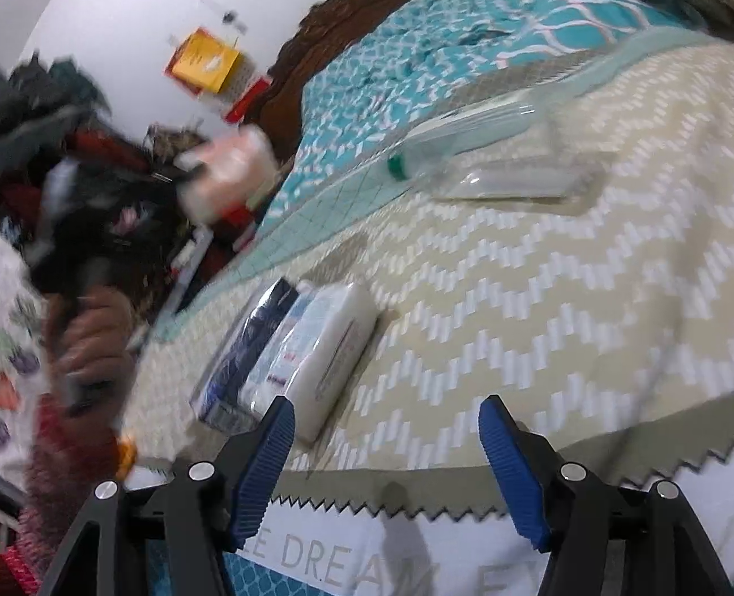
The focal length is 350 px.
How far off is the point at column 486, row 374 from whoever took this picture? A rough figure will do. 6 in
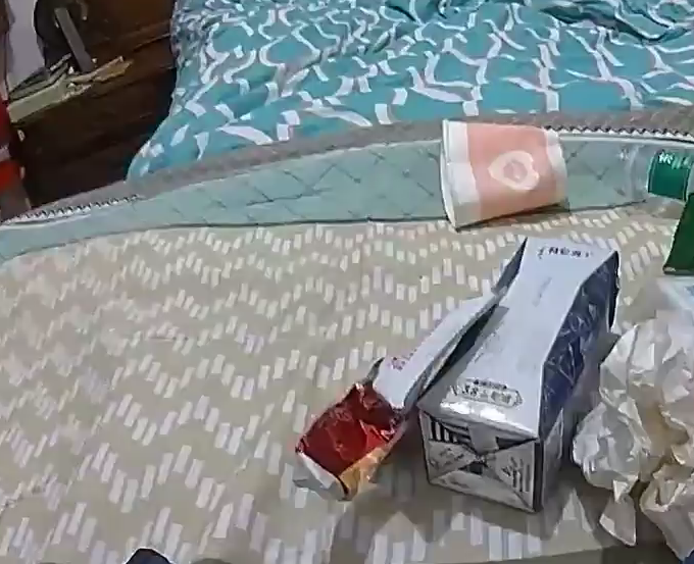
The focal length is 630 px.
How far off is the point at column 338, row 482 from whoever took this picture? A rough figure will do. 8 in
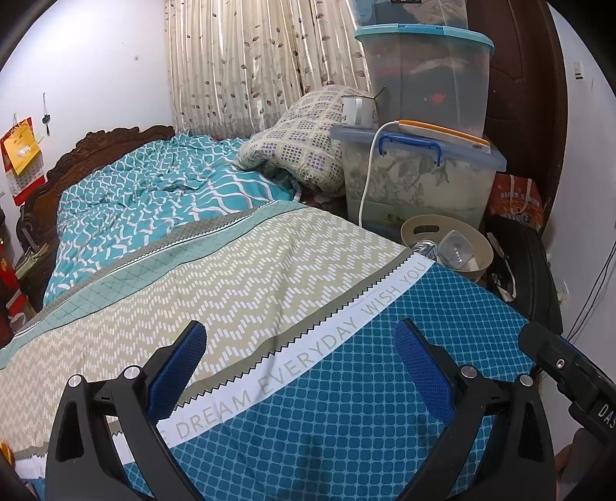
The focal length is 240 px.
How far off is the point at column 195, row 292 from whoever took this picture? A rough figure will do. 14 in
